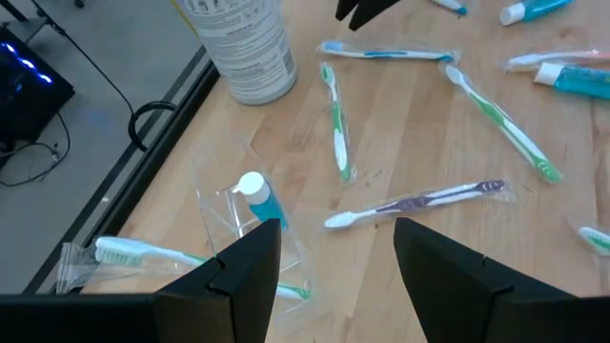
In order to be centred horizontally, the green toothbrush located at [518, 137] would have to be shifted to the left.
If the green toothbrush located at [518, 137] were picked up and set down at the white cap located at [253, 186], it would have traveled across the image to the left.
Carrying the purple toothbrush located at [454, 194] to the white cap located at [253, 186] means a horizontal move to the left in the frame.
